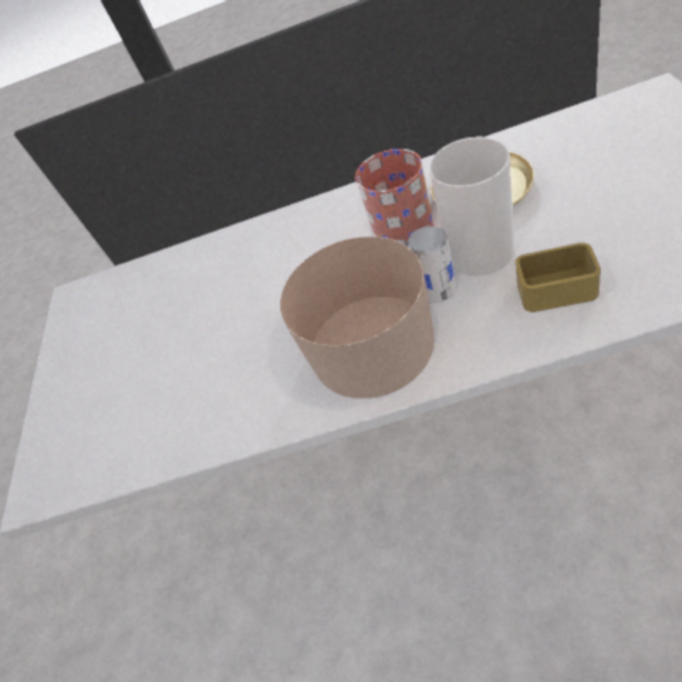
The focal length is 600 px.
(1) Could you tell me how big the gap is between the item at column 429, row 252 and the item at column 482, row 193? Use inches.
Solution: ~0.7 inches
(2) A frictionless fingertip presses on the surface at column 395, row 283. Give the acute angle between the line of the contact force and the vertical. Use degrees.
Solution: ~87°
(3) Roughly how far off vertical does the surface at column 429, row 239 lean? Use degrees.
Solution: ~90°
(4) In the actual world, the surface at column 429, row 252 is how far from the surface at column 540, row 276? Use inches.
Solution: ~8.1 inches
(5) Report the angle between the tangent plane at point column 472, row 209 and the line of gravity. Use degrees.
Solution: ~1°
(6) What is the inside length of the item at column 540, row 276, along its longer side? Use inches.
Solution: ~4.2 inches
